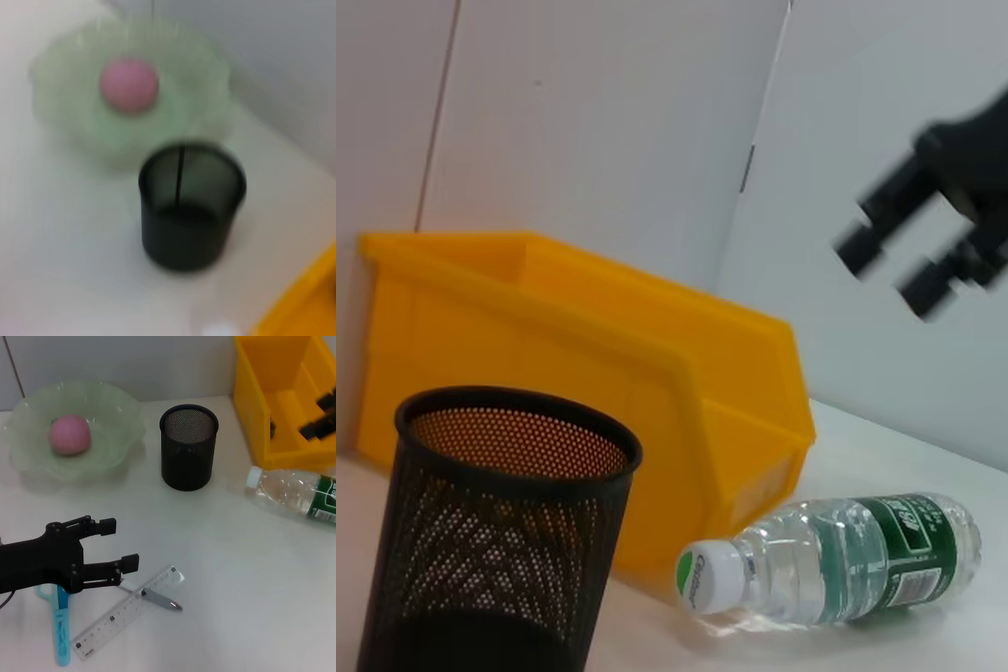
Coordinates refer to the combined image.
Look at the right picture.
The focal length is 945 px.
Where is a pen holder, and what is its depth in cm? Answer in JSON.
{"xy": [492, 575], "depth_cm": 31.1}
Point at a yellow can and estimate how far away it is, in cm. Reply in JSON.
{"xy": [592, 359], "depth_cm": 44.1}
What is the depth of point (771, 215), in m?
0.86
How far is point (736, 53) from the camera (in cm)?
76.5
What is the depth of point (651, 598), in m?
0.46
